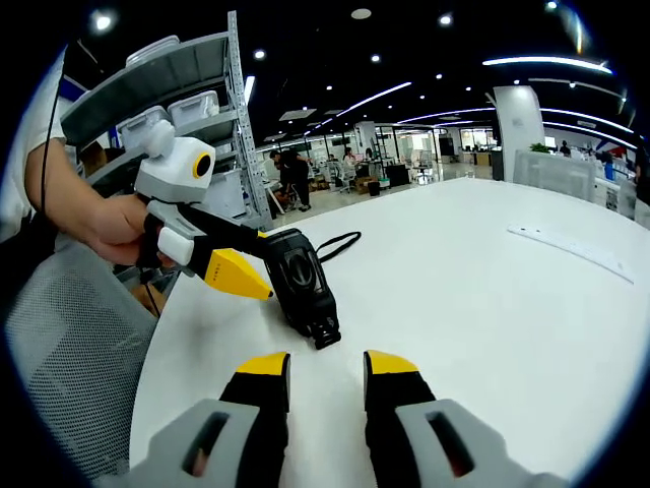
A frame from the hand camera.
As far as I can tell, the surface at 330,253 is 32.9 cm from the camera.
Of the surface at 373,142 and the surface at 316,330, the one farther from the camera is the surface at 373,142.
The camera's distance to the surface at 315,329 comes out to 17.2 cm.
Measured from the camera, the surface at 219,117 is 73.6 cm away.
